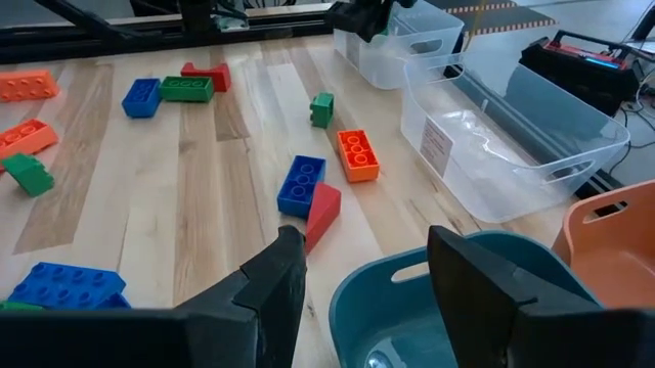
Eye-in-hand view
[INFO] camera-nearest of the point at (206, 282) and the point at (296, 45): point at (206, 282)
[INFO] depth to the point at (59, 125) (mm): 416
[INFO] shallower of the point at (255, 111) and the point at (505, 165): point at (505, 165)
[INFO] the point at (582, 133) depth value (mm): 333
[INFO] point-to-point distance the point at (206, 282)–the point at (255, 111) (mm): 251
